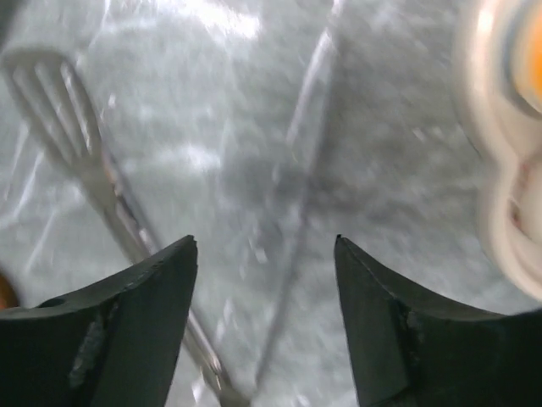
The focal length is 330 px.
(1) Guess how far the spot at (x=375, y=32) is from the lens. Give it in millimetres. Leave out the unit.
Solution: 169
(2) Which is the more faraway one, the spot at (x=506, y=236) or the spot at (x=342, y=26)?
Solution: spot at (x=506, y=236)
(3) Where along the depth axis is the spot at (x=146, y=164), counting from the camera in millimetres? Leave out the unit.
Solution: 198
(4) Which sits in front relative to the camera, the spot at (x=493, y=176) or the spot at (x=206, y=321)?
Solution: spot at (x=493, y=176)
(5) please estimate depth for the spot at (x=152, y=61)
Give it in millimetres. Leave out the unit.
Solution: 176
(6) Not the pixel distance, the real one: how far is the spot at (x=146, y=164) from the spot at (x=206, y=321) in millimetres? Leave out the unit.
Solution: 122
